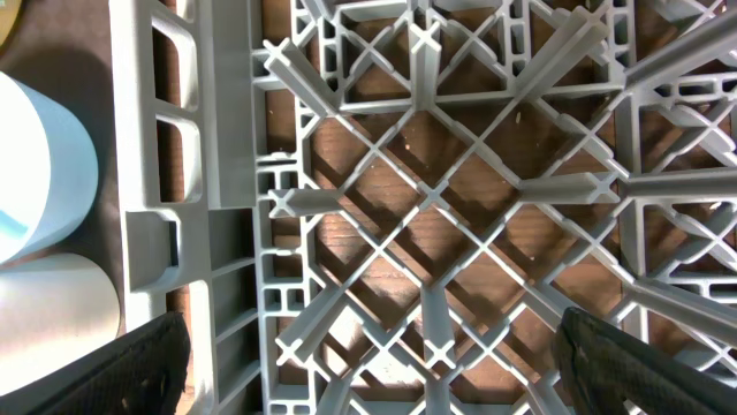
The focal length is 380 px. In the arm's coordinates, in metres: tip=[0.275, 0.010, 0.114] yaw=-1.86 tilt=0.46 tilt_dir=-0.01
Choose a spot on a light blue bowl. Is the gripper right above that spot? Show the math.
Light blue bowl: at (47, 150)
Spot straight below the gripper: (395, 268)
Offset right in the picture ≈ -0.183 m
Offset up in the picture ≈ 0.064 m
Picture right, in the arm's axes = (cos(yaw), sin(yaw)) = (cos(-1.86), sin(-1.86)) = (-0.285, -0.958)
Picture up, in the arm's axes = (-sin(yaw), cos(yaw)) = (0.958, -0.285)
Move = offset right · picture right + offset up · picture up = -0.183 · (-0.285, -0.958) + 0.064 · (0.958, -0.285) = (0.113, 0.157) m
New position = tip + move = (0.275, 0.010) + (0.113, 0.157) = (0.388, 0.167) m
Length of the move = √(0.113² + 0.157²) = 0.193 m
Lined up (within 0.02 m)? 0.193 ≥ 0.02, so no
